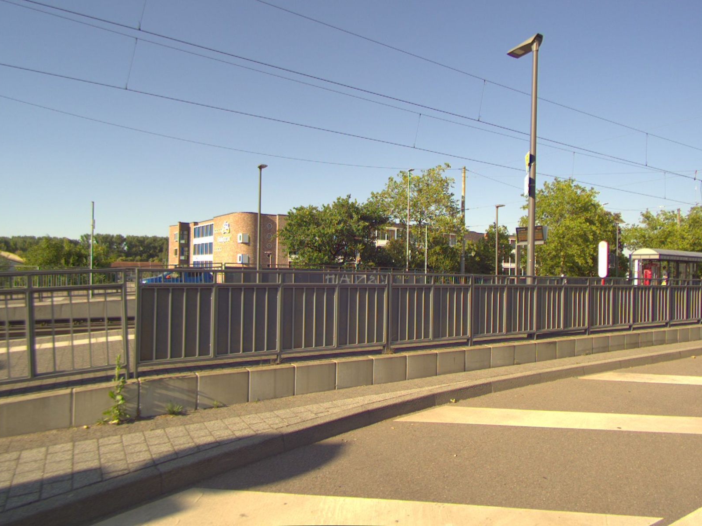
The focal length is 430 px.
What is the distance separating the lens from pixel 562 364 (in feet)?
21.1

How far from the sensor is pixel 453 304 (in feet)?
19.6

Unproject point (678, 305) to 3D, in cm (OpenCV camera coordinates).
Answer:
(703, 89, 953)

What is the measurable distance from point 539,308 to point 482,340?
1.23 metres

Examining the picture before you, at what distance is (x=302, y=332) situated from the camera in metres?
4.70

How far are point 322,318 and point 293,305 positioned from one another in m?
0.43

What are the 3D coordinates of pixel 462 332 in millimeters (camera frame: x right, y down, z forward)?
(1522, 911, 5978)

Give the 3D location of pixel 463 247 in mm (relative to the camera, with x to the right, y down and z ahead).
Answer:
(12210, -1648, 47370)

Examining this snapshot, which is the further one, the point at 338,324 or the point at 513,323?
the point at 513,323

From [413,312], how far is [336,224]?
96.0 ft

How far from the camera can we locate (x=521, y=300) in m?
6.69

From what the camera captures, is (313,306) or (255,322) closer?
(255,322)

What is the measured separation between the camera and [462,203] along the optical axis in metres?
43.2

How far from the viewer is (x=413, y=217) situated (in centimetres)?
4056

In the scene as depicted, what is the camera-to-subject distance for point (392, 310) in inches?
215

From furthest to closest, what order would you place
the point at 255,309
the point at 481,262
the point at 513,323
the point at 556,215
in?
the point at 556,215
the point at 481,262
the point at 513,323
the point at 255,309

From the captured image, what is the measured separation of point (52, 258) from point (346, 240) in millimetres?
21970

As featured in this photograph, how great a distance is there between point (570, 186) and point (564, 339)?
51117 millimetres

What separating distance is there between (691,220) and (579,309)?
77611 millimetres

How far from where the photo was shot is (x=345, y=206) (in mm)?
36575

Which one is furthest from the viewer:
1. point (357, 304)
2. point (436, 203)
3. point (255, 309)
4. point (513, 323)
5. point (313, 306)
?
point (436, 203)

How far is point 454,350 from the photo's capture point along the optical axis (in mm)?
5772
